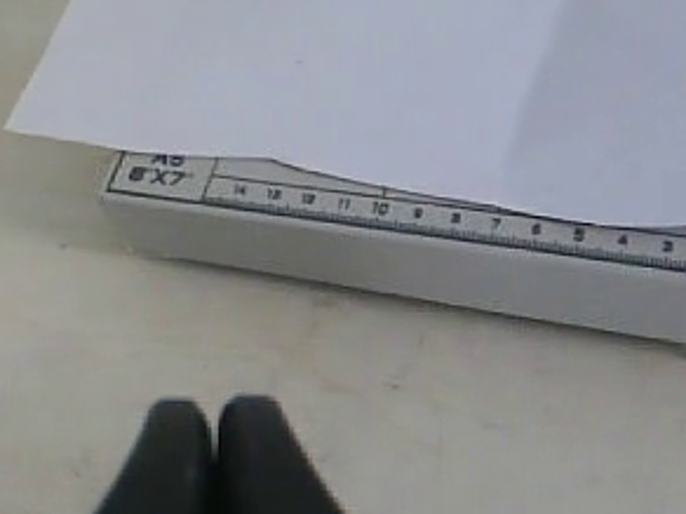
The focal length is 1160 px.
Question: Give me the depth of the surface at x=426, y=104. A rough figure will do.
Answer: That's 32 centimeters.

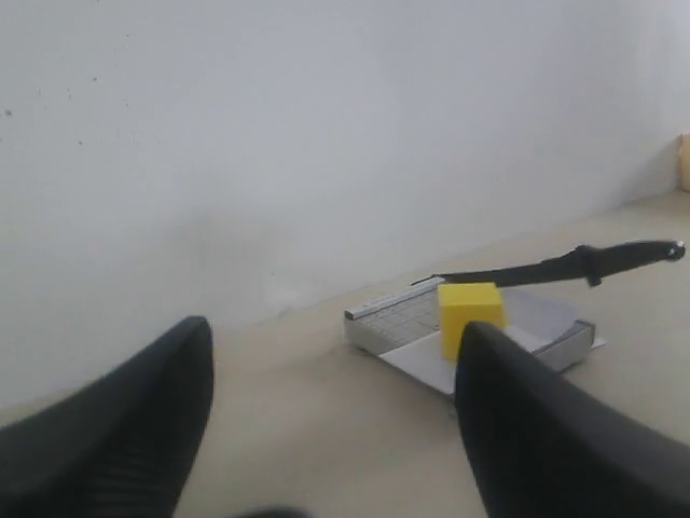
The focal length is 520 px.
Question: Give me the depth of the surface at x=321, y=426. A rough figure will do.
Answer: That's 51 centimeters.

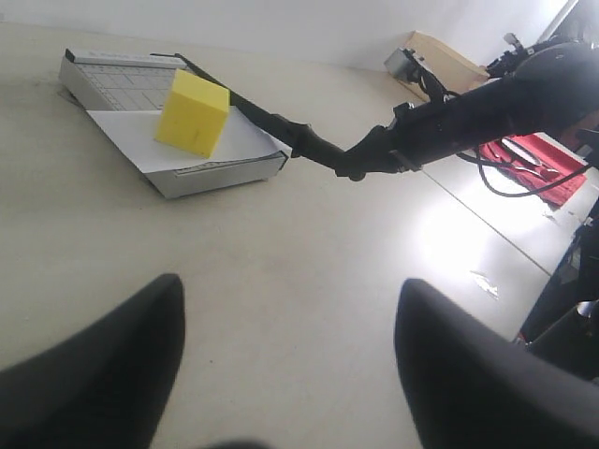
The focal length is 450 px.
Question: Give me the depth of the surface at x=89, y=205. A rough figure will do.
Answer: That's 41 centimeters.

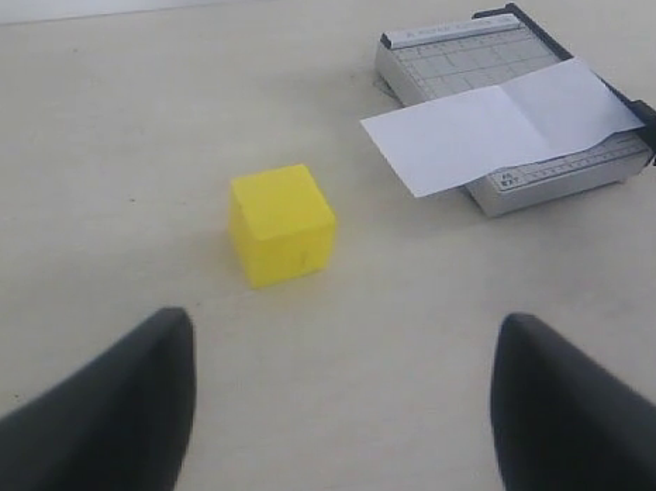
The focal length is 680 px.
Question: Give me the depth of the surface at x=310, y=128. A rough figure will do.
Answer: That's 63 centimeters.

